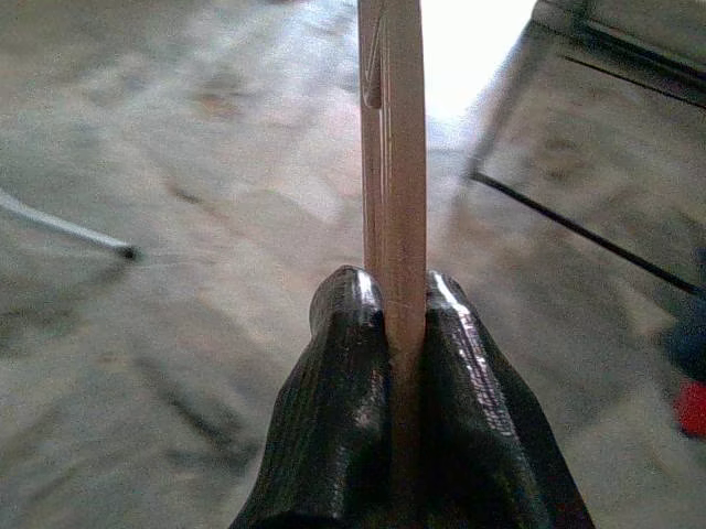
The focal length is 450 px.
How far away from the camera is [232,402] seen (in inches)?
28.62

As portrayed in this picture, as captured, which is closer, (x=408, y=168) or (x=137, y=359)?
(x=408, y=168)

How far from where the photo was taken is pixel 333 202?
0.942 metres

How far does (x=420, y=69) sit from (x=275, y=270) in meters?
0.797

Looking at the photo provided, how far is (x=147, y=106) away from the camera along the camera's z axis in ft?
3.332

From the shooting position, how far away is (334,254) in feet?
2.884

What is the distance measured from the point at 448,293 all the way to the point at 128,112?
1111 millimetres

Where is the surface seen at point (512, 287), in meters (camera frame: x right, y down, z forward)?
(0.313, 0.055, 0.884)

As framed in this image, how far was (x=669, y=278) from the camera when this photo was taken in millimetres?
951

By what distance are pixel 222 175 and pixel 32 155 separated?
377 millimetres

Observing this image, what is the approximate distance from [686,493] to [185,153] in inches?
44.69

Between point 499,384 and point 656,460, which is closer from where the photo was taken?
point 499,384

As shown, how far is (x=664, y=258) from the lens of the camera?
38.43 inches

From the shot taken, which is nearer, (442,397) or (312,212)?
(442,397)

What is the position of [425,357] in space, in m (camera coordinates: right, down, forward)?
(0.011, 0.015, 0.067)

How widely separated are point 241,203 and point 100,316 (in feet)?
1.082

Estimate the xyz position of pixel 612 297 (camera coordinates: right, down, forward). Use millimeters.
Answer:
(525, 76, 906)

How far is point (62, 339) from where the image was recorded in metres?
0.773

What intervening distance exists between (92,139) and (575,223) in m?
1.063

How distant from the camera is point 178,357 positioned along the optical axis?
0.764m

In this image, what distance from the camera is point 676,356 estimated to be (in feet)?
2.826
